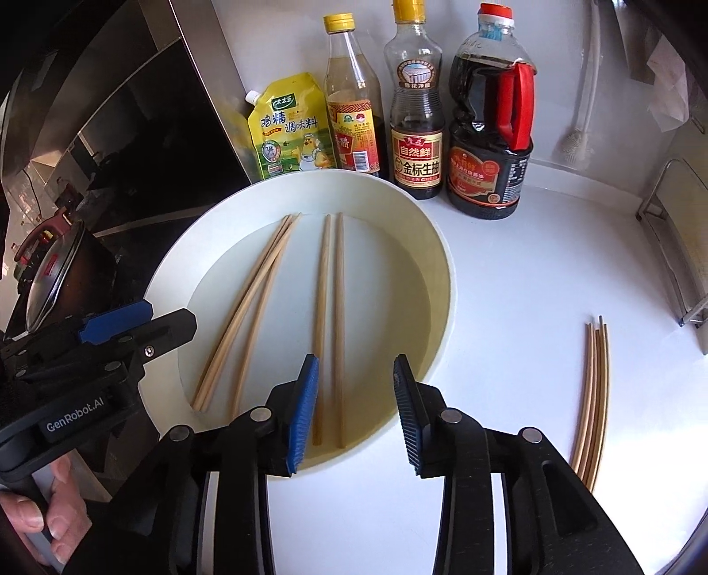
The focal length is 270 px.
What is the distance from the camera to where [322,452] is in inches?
6.89

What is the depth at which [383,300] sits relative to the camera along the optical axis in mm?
234

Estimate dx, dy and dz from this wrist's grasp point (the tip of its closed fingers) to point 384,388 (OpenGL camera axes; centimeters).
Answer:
(2.1, -2.8, -6.6)

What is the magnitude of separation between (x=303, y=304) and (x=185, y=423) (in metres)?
0.154

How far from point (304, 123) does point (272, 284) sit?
0.233m

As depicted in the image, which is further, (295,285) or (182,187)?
(182,187)

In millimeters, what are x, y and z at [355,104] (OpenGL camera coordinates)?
(1, 209, -234)

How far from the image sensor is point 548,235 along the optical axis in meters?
0.270

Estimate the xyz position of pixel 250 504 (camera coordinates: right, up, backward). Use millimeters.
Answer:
(-23, -45, -45)

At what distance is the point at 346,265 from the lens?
0.260m

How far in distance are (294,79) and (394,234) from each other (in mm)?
260

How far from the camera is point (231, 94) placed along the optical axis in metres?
0.263

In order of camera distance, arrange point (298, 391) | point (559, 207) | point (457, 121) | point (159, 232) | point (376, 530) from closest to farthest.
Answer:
1. point (298, 391)
2. point (376, 530)
3. point (457, 121)
4. point (559, 207)
5. point (159, 232)

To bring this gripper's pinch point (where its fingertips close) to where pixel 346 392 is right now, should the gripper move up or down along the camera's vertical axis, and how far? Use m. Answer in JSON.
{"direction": "down", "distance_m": 0.033}

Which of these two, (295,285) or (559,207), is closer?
(295,285)

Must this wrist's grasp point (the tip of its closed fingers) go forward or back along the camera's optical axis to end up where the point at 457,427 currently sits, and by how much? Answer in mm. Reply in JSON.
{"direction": "back", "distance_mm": 59}

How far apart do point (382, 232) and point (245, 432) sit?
0.239 m

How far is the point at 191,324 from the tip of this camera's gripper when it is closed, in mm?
94

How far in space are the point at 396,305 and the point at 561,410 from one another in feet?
0.601

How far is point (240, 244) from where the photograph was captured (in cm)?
30.3

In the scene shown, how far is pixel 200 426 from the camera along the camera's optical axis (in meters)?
0.192

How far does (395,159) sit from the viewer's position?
0.293m

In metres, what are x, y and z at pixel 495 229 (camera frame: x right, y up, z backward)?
(0.167, 0.086, -0.286)

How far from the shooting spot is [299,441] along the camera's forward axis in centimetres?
7.5

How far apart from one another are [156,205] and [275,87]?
0.336 m

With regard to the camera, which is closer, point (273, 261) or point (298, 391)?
point (298, 391)

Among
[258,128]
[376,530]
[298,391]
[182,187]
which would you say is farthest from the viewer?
[182,187]
